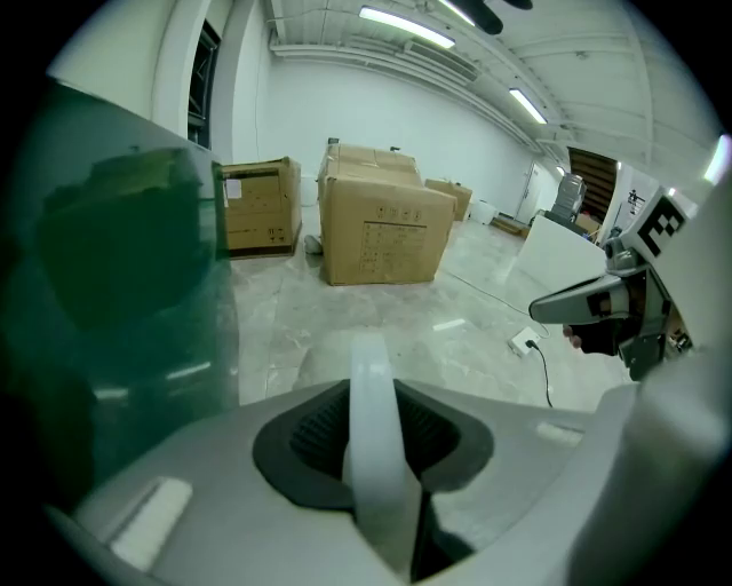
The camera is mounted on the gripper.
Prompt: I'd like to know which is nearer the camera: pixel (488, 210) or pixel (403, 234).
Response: pixel (403, 234)

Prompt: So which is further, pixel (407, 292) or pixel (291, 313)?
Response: pixel (407, 292)

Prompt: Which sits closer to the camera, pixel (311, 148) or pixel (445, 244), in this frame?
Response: pixel (445, 244)

